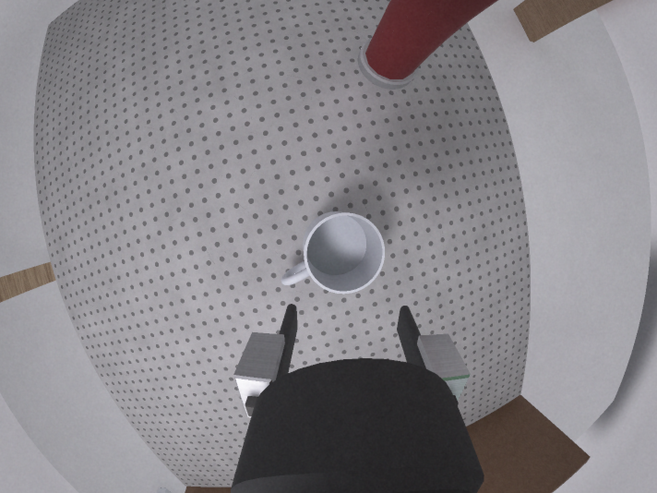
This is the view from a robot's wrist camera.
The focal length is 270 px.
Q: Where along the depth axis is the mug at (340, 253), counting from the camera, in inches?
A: 14.1in.
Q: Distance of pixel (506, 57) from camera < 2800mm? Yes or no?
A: Yes.
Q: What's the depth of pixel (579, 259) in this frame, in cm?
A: 145.2cm.
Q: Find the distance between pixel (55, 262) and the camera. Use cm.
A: 30.8cm.
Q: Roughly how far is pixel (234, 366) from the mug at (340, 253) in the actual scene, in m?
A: 0.244m.
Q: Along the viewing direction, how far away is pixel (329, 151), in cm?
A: 34.1cm.
